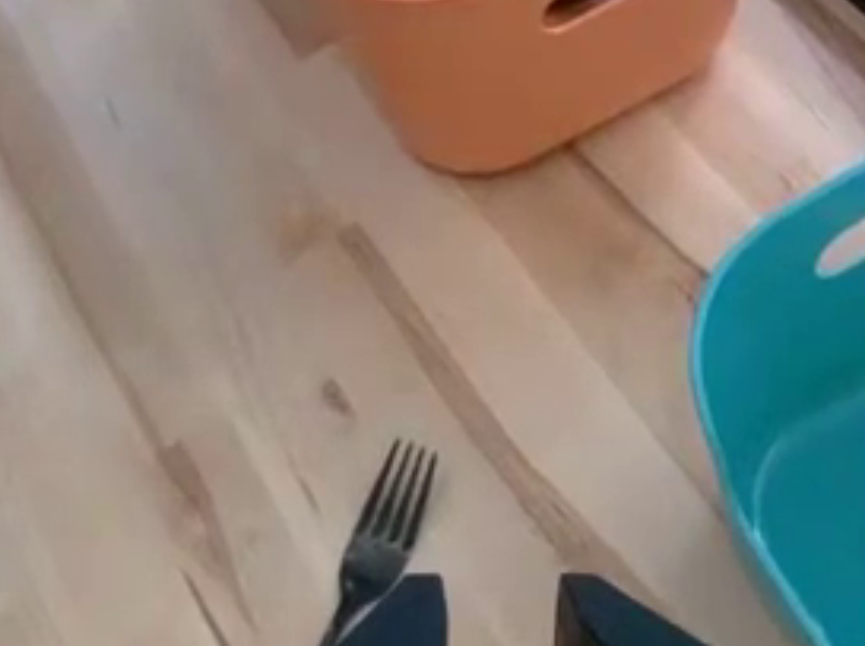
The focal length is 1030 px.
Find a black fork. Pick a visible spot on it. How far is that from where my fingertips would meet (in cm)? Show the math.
Where the fingertips would meet: at (521, 626), depth ≈ 10.9 cm
Black fork: at (397, 505), depth ≈ 38.3 cm
Forward = object depth − fingertip depth = 38.3 − 10.9 = 27.4 cm
Right of the fingertips ≈ -1.9 cm
Down from the fingertips ≈ 0.2 cm
Distance = √(forward² + right² + down²) = √(27.4² + (-1.9)² + 0.2²) = 27.5 cm
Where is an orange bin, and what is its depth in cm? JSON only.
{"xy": [502, 74], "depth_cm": 36.5}
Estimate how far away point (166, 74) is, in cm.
49.1
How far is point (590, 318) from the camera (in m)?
0.400
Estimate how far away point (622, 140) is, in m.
0.428
